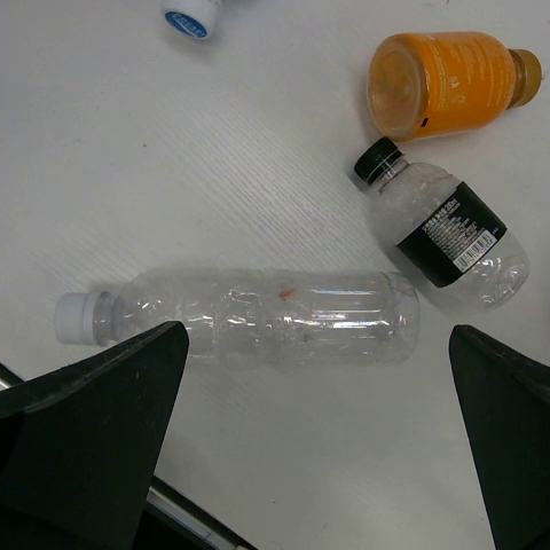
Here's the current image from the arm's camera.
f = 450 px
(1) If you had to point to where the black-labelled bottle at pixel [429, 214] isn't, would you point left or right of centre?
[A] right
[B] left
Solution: [B]
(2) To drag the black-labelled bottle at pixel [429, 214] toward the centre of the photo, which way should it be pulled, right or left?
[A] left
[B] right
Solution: [A]
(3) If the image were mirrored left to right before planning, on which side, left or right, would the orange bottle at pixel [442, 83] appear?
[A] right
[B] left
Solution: [B]
